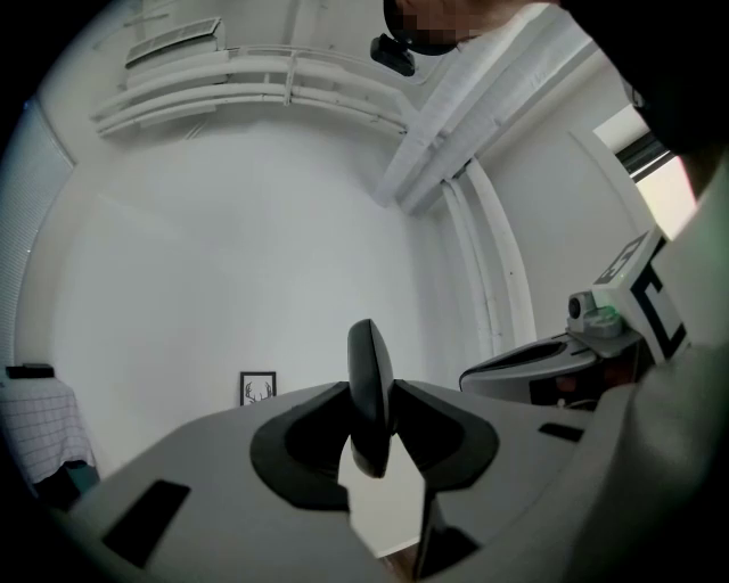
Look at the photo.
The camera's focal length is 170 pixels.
camera depth of the spot at (x=319, y=269)	80.7 centimeters
farther item, the computer mouse located at (x=370, y=363) vs the spot at (x=347, y=269)	the spot at (x=347, y=269)
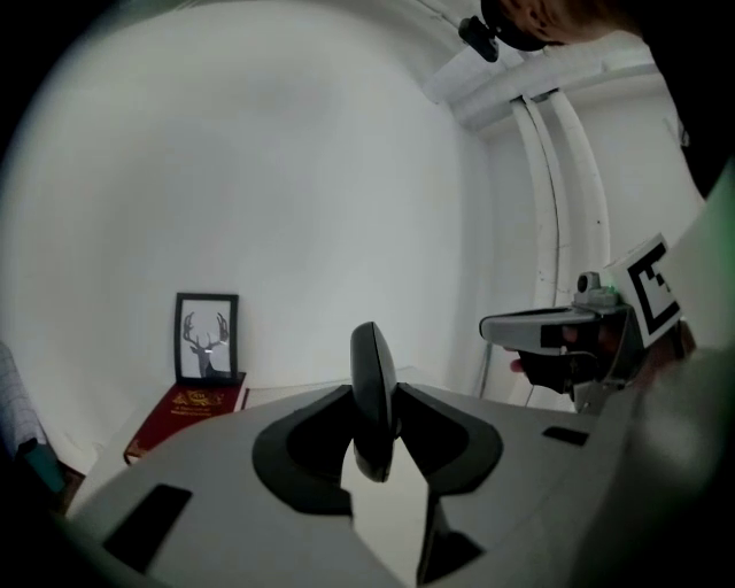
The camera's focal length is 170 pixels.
camera depth of the spot at (x=438, y=348)	64.2 centimeters
farther item, the spot at (x=317, y=164) vs the mouse located at (x=371, y=356)	the spot at (x=317, y=164)
